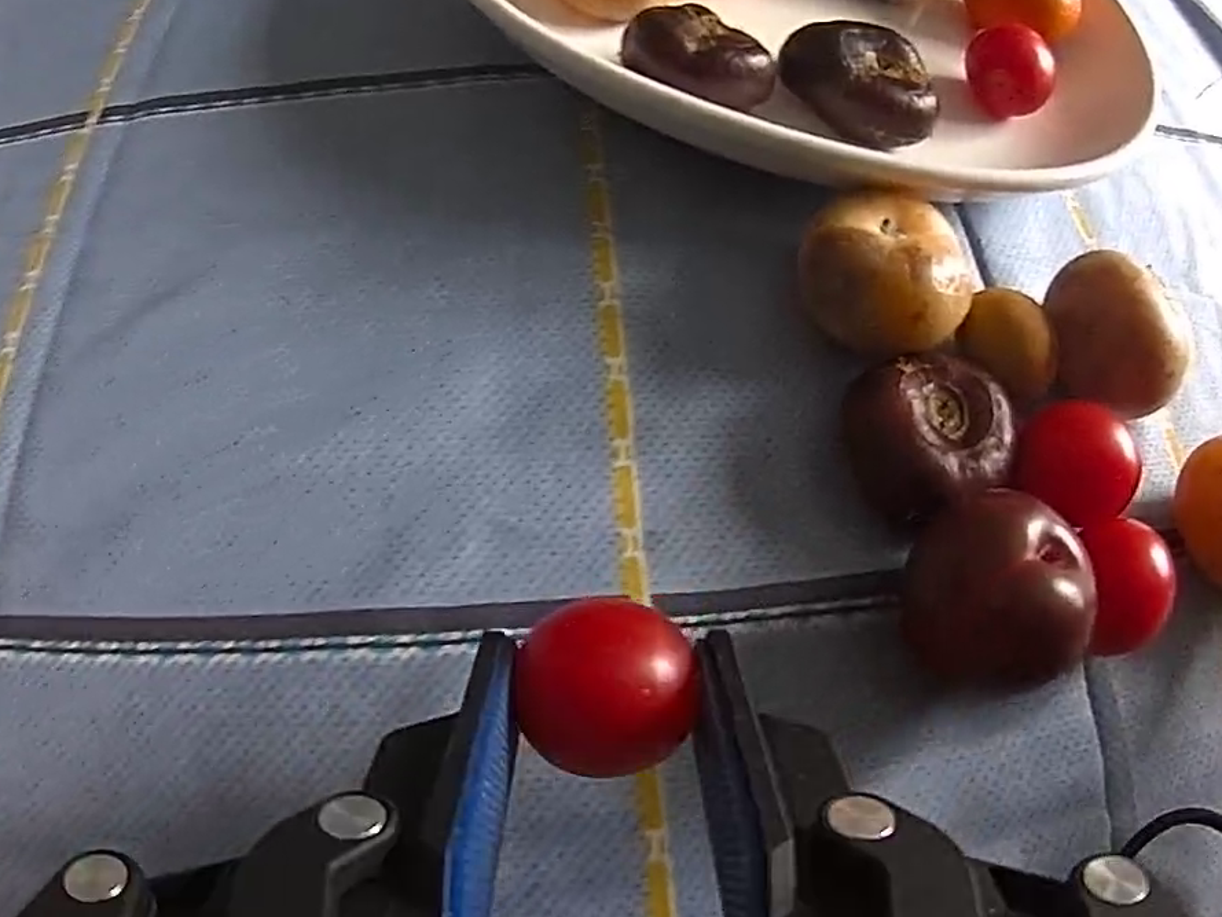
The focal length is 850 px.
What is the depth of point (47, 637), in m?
0.15
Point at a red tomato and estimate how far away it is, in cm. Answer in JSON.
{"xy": [605, 704], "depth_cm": 10.7}
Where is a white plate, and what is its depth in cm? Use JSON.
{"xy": [1097, 151], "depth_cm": 20.6}
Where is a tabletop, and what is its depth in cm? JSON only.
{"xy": [204, 316], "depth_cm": 18.9}
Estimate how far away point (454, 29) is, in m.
0.24
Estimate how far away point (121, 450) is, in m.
0.17
